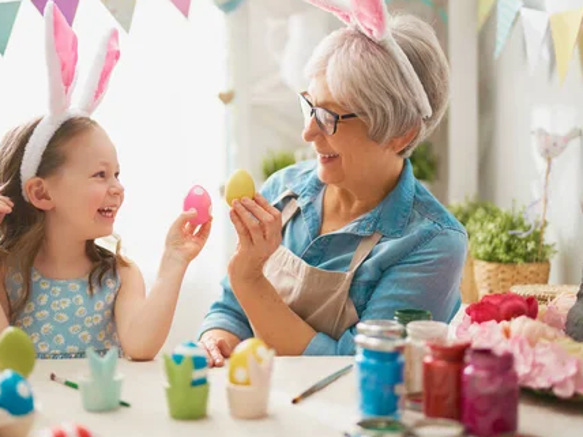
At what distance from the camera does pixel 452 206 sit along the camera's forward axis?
114 inches

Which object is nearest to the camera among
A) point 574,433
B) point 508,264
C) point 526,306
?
point 574,433

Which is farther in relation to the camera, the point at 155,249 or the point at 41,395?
the point at 155,249

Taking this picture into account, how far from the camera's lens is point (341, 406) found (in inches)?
44.8

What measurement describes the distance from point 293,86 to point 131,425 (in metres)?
2.02

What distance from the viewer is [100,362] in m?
1.10

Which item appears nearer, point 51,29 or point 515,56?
point 51,29

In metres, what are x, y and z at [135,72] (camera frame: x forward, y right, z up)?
(2.85, -0.56, 0.52)

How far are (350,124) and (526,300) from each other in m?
0.52

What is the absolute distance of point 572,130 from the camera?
2.42 metres

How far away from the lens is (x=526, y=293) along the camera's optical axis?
222cm

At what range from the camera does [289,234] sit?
72.4 inches

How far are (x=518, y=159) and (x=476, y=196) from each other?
0.22 metres

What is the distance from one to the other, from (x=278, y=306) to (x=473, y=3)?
1.81 metres

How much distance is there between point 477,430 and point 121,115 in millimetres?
2100

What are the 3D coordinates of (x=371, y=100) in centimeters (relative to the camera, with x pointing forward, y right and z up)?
(163, 16, 24)

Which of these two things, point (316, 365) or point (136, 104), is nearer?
point (316, 365)

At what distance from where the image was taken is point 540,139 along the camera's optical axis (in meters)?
2.50

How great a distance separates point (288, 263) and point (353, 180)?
0.23 m

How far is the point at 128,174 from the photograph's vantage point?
2.87 m

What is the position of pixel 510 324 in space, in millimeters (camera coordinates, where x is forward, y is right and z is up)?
(1239, 331, -161)

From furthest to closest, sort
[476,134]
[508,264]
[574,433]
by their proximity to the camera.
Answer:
[476,134]
[508,264]
[574,433]

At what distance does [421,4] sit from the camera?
3.11m
